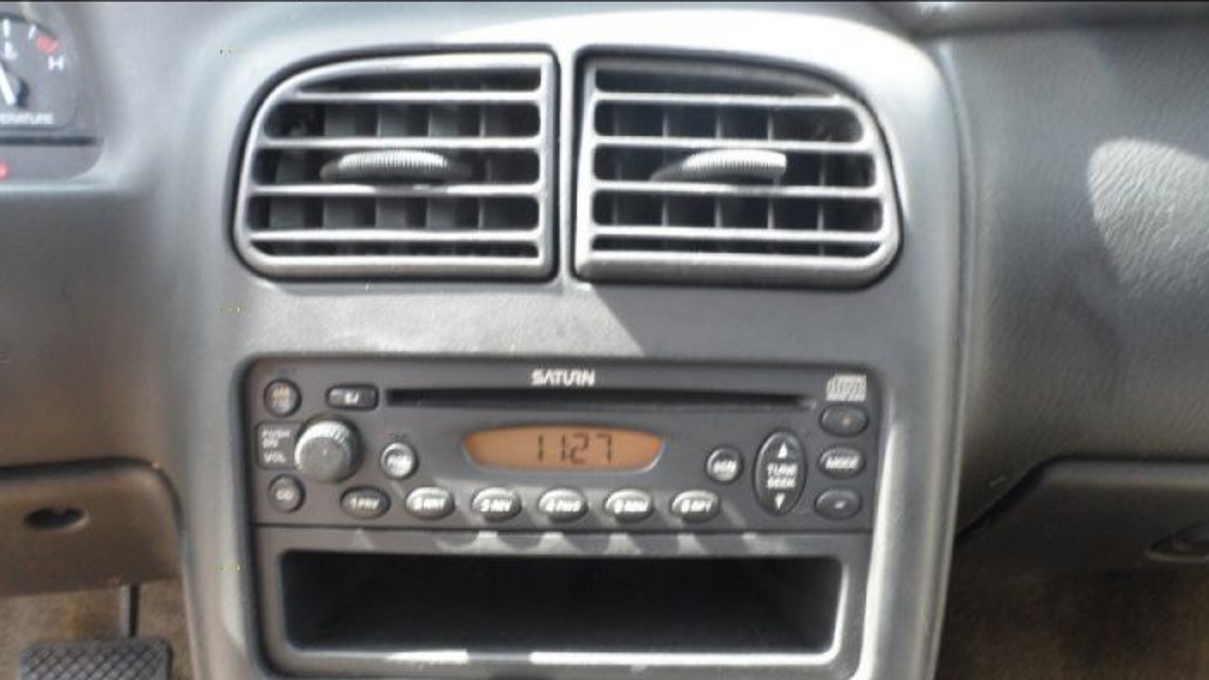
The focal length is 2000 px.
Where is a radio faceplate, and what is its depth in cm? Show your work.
Pixel: (560, 448)
Edge pixels: (250, 443), (875, 453)
Apparent span = √((875 − 250)² + (453 − 443)²) = 625 px
Actual span ≈ 19.3 cm
Depth = focal length × actual span ÷ apparent span = 2000 × 19.3 ÷ 625 = 61.8 cm
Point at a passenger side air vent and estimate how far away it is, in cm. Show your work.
Pixel: (731, 178)
Edge pixels: (582, 154), (896, 209)
Apparent span = √((896 − 582)² + (209 − 154)²) = 319 px
Actual span ≈ 9.7 cm
Depth = focal length × actual span ÷ apparent span = 2000 × 9.7 ÷ 319 = 60.8 cm
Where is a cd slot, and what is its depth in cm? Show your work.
Pixel: (593, 398)
Edge pixels: (386, 395), (810, 401)
Apparent span = √((810 − 386)² + (401 − 395)²) = 424 px
Actual span ≈ 13.1 cm
Depth = focal length × actual span ÷ apparent span = 2000 × 13.1 ÷ 424 = 61.8 cm
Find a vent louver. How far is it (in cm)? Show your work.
Pixel: (403, 171)
Edge pixels: (238, 198), (551, 147)
Apparent span = √((551 − 238)² + (198 − 147)²) = 317 px
Actual span ≈ 9.6 cm
Depth = focal length × actual span ÷ apparent span = 2000 × 9.6 ÷ 317 = 60.6 cm
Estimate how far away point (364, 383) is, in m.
0.61
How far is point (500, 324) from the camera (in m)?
0.60
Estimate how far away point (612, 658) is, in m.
0.63
